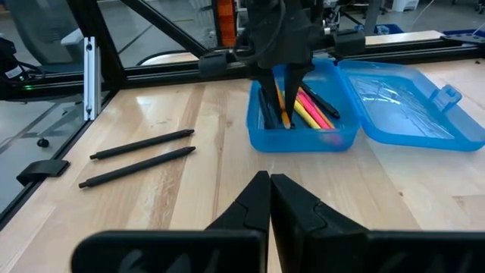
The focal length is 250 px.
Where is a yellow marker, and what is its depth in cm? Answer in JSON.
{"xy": [300, 110], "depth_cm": 36.2}
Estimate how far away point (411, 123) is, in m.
0.338
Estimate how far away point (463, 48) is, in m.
0.468
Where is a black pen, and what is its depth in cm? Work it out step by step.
Pixel: (103, 178)
Opposite edges: (79, 186), (194, 148)
Apparent span = √((194 - 79)² + (186 - 148)²) = 121 px
Real span ≈ 14.4 cm
Depth = focal length · real span / apparent span = 250 · 14.4 / 121 = 29.8 cm
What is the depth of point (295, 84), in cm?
28.8
